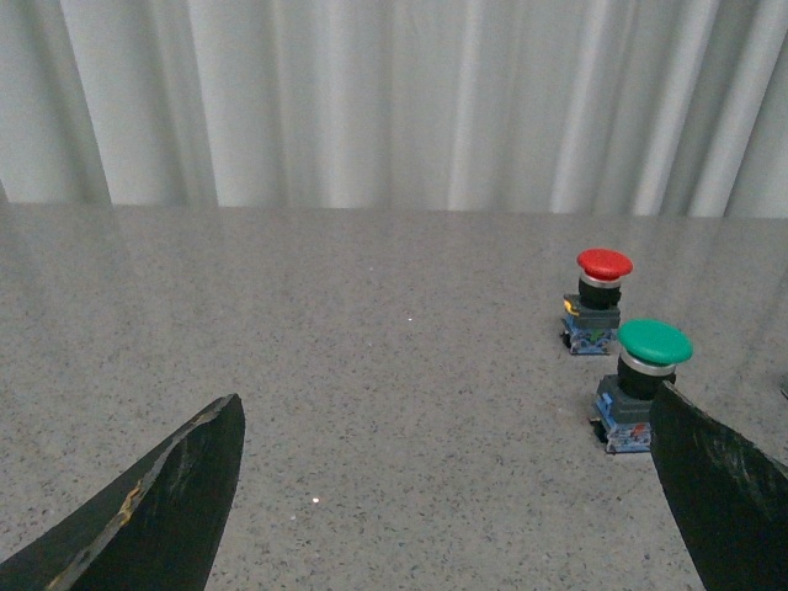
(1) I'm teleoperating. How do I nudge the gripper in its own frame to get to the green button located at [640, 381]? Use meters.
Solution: right 0.128 / down 0.103 / forward 0.135
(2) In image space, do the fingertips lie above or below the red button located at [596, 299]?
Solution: below
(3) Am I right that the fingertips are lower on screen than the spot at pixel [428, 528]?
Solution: no
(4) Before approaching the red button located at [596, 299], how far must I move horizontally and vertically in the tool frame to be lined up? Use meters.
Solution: right 0.140 / down 0.108
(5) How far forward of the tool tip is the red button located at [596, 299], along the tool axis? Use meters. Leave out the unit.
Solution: 0.234
